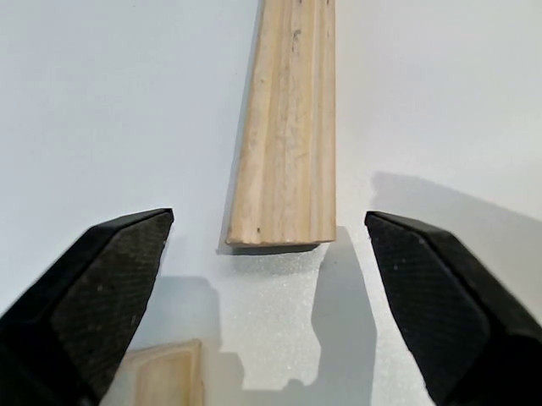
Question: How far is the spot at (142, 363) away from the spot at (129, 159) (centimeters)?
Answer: 8.8 cm

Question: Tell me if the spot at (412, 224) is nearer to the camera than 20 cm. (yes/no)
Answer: Yes

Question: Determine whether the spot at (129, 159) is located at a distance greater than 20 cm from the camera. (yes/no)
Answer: No

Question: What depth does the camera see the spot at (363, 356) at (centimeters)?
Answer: 9.5 cm

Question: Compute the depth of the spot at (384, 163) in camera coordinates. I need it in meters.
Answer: 0.122 m

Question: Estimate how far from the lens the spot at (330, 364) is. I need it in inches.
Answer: 3.7 in

